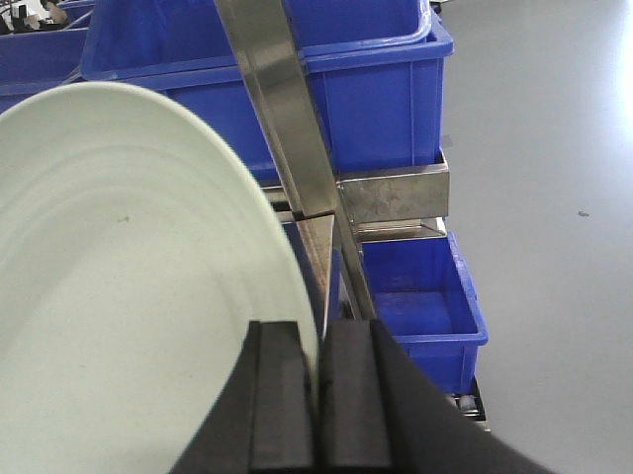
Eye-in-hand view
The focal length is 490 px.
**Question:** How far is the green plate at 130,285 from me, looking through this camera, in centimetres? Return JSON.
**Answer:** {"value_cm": 16.0}

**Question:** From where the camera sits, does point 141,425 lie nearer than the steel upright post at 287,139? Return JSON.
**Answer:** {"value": true}

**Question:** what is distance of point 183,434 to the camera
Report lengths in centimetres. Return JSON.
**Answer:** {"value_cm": 15.6}

